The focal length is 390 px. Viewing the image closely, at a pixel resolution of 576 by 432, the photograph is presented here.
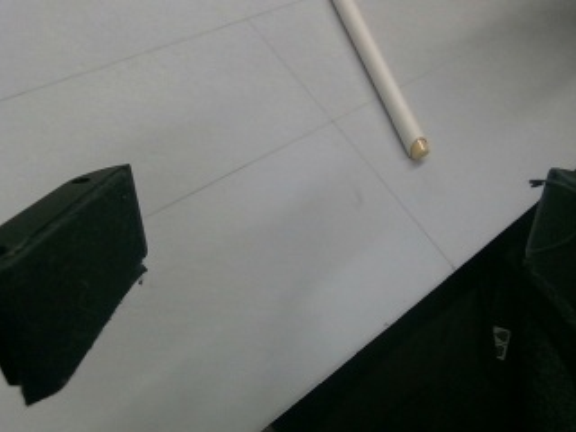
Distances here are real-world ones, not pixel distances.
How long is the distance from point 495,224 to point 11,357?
0.731 feet

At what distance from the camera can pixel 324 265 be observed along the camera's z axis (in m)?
0.189

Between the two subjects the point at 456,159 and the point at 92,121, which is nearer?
the point at 92,121

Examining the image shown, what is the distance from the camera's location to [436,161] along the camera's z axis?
8.92 inches

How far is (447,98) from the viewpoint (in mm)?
249

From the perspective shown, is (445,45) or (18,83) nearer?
(18,83)

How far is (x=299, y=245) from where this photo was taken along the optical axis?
0.628 ft

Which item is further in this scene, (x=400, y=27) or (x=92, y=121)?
(x=400, y=27)

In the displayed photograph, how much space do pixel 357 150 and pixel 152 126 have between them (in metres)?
0.112

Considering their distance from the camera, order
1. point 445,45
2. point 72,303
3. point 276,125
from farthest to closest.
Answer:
point 445,45
point 276,125
point 72,303

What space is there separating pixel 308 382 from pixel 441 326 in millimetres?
83

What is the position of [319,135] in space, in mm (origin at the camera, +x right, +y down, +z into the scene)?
(18, -45, 221)

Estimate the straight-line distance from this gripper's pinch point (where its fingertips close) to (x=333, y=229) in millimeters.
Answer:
86

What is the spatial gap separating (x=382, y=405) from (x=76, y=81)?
0.227m

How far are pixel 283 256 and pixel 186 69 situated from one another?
124mm

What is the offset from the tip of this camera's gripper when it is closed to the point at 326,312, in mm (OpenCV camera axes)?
(2, 38, 68)

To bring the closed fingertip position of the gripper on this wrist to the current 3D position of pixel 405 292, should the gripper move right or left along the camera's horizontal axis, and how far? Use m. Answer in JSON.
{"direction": "right", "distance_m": 0.042}

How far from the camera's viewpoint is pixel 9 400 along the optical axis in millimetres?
145

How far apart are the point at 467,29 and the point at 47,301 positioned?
1.035 feet

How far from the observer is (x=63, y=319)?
6.6cm

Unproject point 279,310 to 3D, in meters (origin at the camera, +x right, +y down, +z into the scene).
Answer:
(-0.003, 0.043, 0.177)

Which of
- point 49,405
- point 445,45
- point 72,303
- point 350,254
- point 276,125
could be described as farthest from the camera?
point 445,45

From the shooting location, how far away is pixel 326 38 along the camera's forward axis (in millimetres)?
254

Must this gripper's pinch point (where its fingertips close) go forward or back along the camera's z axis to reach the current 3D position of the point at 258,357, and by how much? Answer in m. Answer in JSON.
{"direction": "forward", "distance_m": 0.055}

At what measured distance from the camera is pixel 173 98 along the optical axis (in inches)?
8.52

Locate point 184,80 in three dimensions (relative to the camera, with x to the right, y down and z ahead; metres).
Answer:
(-0.058, -0.077, 0.223)

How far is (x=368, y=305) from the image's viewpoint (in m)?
0.184
